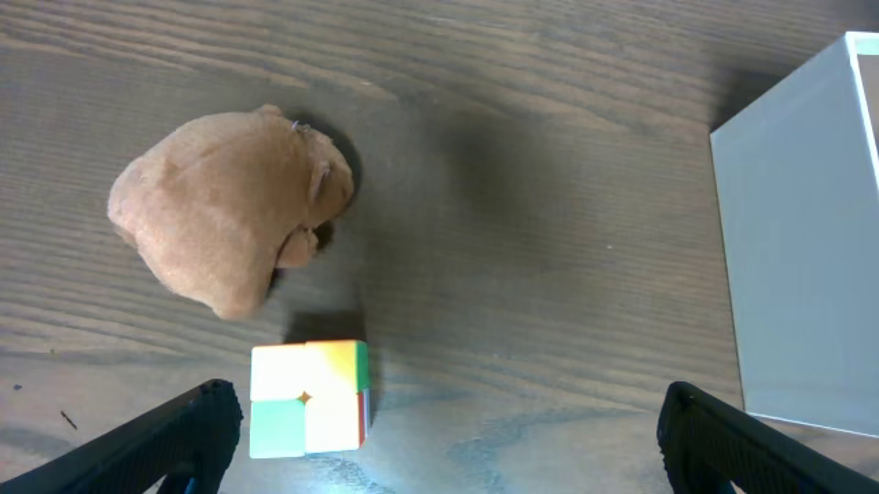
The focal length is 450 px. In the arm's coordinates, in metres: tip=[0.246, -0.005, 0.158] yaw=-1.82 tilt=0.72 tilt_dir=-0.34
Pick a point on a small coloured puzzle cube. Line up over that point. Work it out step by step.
Small coloured puzzle cube: pixel (309, 376)
Where the gripper would land: (418, 380)
Gap right in the picture ≈ -0.052 m
Gap up in the picture ≈ 0.003 m
Picture right, in the arm's axes = (cos(yaw), sin(yaw)) = (cos(-1.82), sin(-1.82)) = (-0.247, -0.969)
Picture up, in the arm's axes = (-sin(yaw), cos(yaw)) = (0.969, -0.247)
Move = gap right × picture right + gap up × picture up = -0.052 × (-0.247, -0.969) + 0.003 × (0.969, -0.247) = (0.016, 0.050) m
Goal = tip + move = (0.246, -0.005) + (0.016, 0.050) = (0.262, 0.045) m
Length of the move = √(0.016² + 0.050²) = 0.052 m
Lined up to begin with (within 0.02 m)? 0.052 ≥ 0.02, so no
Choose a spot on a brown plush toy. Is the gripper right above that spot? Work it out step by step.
Brown plush toy: pixel (221, 199)
Where the gripper would land: (418, 380)
Gap right in the picture ≈ -0.090 m
Gap up in the picture ≈ 0.076 m
Picture right, in the arm's axes = (cos(yaw), sin(yaw)) = (cos(-1.82), sin(-1.82)) = (-0.247, -0.969)
Picture up, in the arm's axes = (-sin(yaw), cos(yaw)) = (0.969, -0.247)
Move = gap right × picture right + gap up × picture up = -0.090 × (-0.247, -0.969) + 0.076 × (0.969, -0.247) = (0.096, 0.068) m
Goal = tip + move = (0.246, -0.005) + (0.096, 0.068) = (0.342, 0.063) m
Length of the move = √(0.096² + 0.068²) = 0.118 m
Lined up (within 0.02 m)? 0.118 ≥ 0.02, so no
